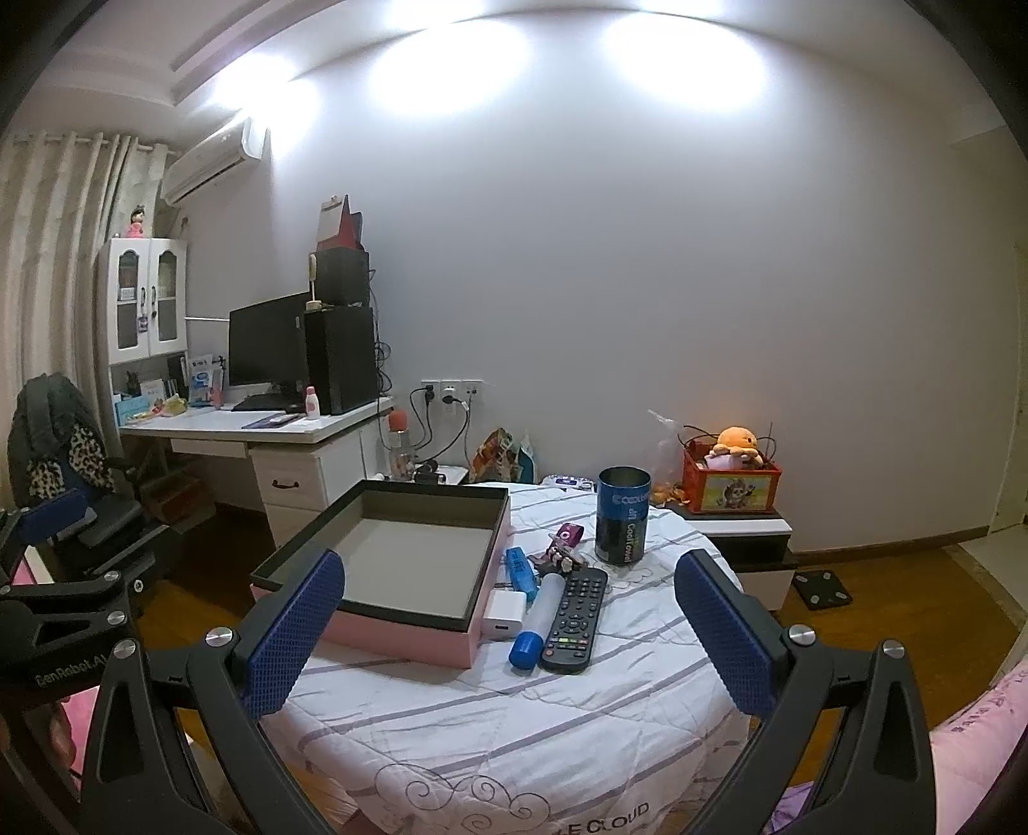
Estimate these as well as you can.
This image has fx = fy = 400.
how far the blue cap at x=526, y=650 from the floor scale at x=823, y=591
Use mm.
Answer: I get 1637 mm.
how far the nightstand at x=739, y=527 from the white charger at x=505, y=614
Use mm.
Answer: I get 1053 mm.
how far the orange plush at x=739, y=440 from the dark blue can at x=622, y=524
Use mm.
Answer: I get 980 mm.
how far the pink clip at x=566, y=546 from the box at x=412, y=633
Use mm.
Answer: I get 232 mm.
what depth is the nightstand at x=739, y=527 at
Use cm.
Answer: It's roughly 108.9 cm from the lens.
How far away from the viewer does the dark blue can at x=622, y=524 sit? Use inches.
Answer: Looks like 17.4 in.
